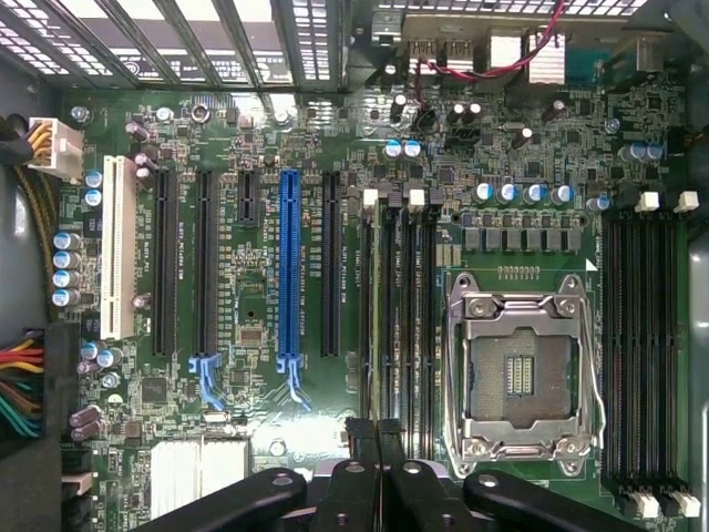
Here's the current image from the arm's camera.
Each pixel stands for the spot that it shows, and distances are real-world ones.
**Can you measure the point at 242,105 to the point at 45,27?**
8 cm.

**Which sits in front relative to the camera, the point at 562,146 or the point at 45,27?**
The point at 45,27.

**how far away is the point at 562,146 from the point at 33,355**
27 cm.

